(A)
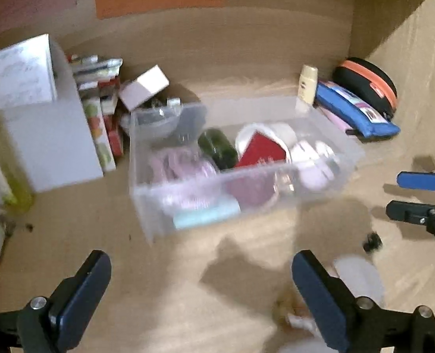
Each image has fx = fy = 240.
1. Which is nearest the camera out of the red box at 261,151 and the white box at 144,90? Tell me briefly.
The red box is nearer the lens.
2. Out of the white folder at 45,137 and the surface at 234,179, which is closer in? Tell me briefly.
Closer: the surface at 234,179
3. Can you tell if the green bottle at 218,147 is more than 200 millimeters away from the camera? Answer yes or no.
yes
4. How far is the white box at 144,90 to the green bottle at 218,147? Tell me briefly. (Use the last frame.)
~144 millimeters
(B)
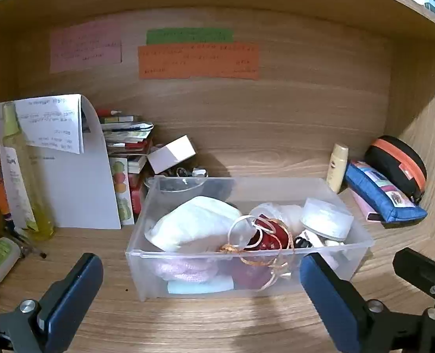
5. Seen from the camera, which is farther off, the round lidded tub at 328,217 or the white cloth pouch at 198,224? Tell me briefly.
The round lidded tub is further away.
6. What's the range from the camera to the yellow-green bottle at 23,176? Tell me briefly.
That's 256 millimeters.
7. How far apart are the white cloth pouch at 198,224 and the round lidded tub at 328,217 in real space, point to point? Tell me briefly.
They're about 146 millimeters apart.
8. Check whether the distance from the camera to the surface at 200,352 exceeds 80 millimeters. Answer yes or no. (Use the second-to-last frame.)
yes
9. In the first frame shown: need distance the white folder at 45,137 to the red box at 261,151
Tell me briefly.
I'd say 274 millimeters.
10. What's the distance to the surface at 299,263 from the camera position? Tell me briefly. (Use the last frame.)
Maybe 220 millimeters.
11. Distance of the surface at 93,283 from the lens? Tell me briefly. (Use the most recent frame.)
It's 88 millimeters away.
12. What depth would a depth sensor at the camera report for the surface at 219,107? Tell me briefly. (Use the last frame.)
Estimated at 417 millimeters.
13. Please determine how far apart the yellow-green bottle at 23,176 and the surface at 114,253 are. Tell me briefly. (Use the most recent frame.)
I get 173 millimeters.
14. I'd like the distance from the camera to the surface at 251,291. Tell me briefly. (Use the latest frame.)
It's about 239 millimeters away.
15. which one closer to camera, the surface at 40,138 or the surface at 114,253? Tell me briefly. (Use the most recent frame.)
The surface at 40,138.
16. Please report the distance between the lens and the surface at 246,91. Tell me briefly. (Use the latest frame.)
About 410 millimeters from the camera.
